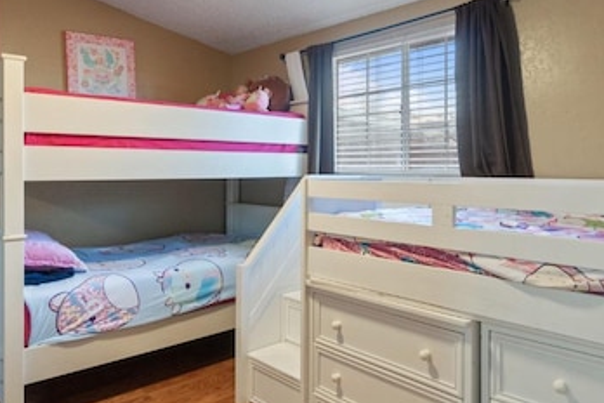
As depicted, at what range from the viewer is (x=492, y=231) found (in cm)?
153

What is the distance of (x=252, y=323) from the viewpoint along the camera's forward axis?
250cm

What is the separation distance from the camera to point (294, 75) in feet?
11.6

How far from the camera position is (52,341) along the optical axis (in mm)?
2144

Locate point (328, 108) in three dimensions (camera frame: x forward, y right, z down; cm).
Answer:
(332, 18, -67)

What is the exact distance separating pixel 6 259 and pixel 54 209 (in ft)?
4.23

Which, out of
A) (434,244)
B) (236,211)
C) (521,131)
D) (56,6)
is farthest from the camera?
(236,211)

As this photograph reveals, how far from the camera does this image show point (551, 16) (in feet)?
7.73

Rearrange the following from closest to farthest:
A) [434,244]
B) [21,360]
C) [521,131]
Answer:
1. [434,244]
2. [21,360]
3. [521,131]

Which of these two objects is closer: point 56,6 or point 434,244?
point 434,244

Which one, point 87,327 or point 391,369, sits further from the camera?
point 87,327

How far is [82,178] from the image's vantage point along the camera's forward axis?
220 cm

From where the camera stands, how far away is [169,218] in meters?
3.81

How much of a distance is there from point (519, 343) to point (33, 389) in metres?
2.46

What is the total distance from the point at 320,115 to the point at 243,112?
0.62 metres

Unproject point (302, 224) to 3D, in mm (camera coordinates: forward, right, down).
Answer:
(2062, -4, 97)

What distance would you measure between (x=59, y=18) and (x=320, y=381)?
2.85m

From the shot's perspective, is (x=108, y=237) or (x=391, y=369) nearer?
(x=391, y=369)

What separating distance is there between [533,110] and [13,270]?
8.56ft

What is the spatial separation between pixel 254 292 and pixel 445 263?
116 centimetres

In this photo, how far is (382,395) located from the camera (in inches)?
71.6

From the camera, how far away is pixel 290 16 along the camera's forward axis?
325 centimetres

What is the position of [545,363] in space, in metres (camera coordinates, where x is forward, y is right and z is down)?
(1.46, 0.71, 0.47)
